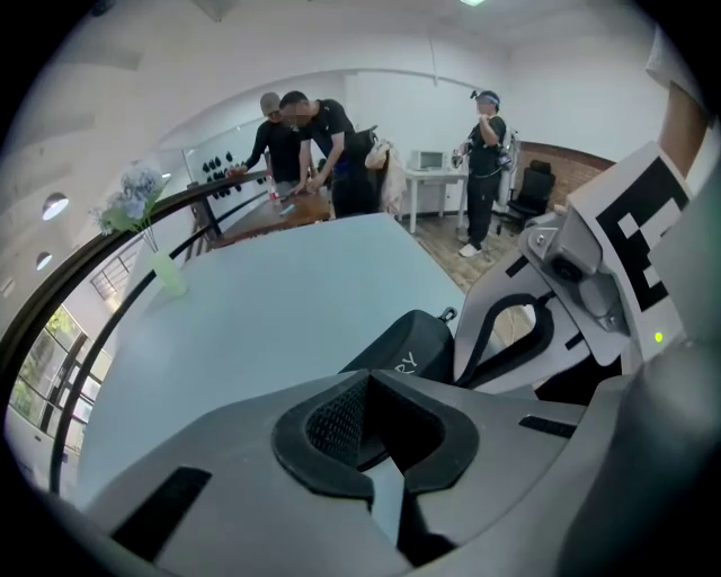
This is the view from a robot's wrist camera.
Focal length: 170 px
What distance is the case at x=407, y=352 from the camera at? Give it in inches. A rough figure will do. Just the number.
5

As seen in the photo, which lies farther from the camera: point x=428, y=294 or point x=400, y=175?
point x=400, y=175

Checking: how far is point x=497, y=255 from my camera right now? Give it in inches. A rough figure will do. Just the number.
63

